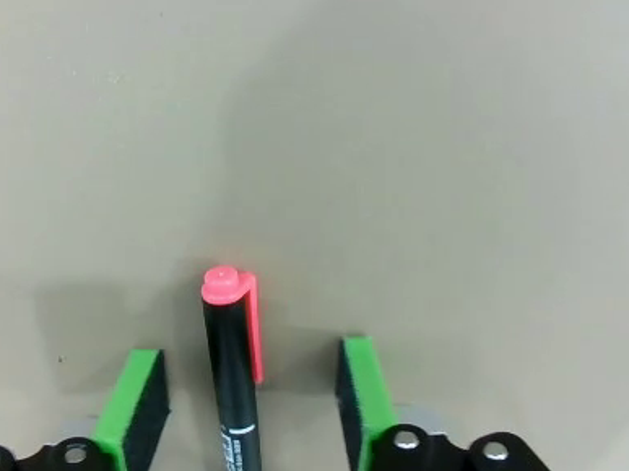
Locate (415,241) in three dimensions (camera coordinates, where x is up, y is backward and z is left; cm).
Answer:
(-0.2, -14.8, -2.5)

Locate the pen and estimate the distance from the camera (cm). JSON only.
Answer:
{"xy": [238, 421], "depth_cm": 15.4}

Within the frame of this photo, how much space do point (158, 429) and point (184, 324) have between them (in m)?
0.028

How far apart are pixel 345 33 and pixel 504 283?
3.22 inches

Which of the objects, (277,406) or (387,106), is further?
(277,406)

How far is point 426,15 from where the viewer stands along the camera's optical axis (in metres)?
0.122

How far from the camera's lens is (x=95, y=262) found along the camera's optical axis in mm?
137

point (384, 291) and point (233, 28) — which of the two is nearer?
point (233, 28)

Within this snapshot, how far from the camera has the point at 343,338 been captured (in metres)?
0.155

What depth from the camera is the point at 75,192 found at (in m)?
0.128

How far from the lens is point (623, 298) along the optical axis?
0.170 metres

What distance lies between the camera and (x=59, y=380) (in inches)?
6.01

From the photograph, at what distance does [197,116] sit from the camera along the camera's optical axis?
125 mm

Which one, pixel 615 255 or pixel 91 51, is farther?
pixel 615 255

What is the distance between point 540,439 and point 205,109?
16.2 cm

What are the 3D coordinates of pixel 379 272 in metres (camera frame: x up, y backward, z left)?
(-0.009, -0.151, -0.017)

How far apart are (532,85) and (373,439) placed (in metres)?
0.089

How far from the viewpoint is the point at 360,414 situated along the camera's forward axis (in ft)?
0.384
